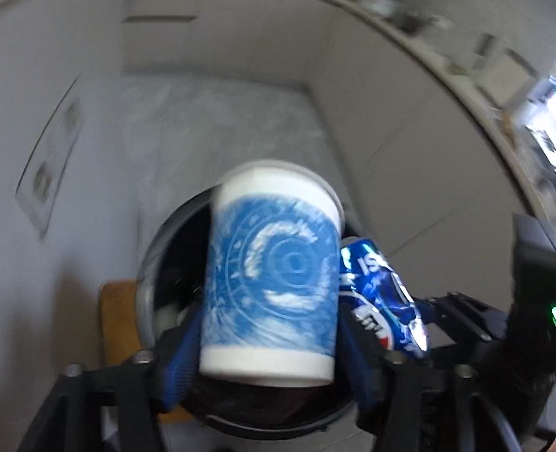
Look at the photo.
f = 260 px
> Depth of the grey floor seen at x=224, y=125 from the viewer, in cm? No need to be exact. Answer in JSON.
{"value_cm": 126}
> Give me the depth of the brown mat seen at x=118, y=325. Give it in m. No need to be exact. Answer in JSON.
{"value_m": 0.33}
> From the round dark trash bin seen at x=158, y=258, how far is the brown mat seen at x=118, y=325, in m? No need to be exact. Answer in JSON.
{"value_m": 0.26}
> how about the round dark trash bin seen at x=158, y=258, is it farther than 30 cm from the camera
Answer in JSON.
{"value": false}
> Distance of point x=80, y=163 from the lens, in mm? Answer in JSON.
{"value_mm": 265}
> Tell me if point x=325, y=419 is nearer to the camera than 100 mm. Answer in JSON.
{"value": false}
